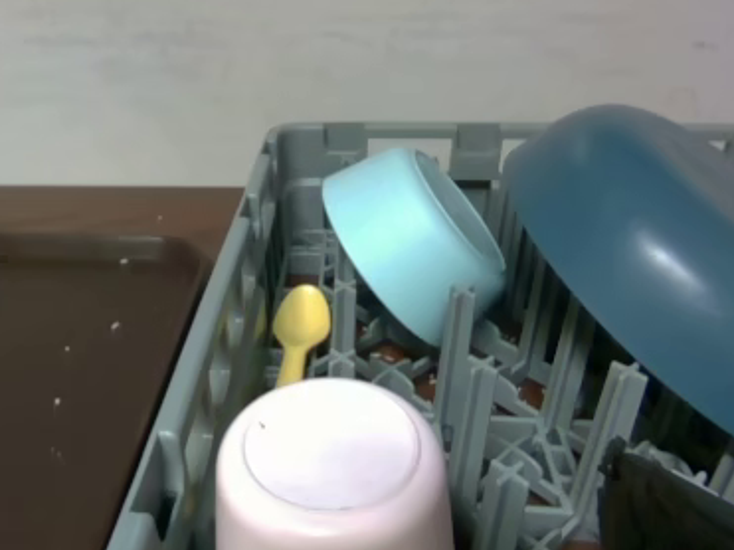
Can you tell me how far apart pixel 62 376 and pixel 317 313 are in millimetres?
156

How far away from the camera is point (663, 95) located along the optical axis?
0.589m

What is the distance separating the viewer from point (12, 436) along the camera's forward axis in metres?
0.315

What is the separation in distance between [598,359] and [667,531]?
0.253m

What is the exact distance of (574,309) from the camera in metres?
0.300

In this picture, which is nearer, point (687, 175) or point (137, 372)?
point (687, 175)

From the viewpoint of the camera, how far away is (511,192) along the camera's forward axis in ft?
0.981

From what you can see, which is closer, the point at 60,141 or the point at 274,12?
the point at 274,12

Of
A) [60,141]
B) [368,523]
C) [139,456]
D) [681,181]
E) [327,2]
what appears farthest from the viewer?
[60,141]

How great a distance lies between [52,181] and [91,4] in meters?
0.178

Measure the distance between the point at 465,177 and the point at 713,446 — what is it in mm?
244

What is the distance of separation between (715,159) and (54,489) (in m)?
0.359

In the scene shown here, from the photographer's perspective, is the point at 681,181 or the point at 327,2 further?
the point at 327,2

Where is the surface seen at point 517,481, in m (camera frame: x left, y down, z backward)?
(-0.044, 0.062, -0.201)

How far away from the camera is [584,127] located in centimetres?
29.8

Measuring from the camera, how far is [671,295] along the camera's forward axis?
0.251m

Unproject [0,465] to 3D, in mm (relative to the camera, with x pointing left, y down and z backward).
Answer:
(184, 96, -298)

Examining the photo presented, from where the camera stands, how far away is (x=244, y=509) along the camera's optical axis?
0.145 m

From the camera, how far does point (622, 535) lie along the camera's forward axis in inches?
3.79

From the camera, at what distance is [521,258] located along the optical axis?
0.411 meters

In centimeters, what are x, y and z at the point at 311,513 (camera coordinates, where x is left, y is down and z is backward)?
(1.3, 5.3, -14.1)

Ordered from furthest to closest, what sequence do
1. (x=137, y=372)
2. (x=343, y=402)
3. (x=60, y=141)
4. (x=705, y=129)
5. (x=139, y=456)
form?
(x=60, y=141)
(x=705, y=129)
(x=137, y=372)
(x=139, y=456)
(x=343, y=402)

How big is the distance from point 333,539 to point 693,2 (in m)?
0.563
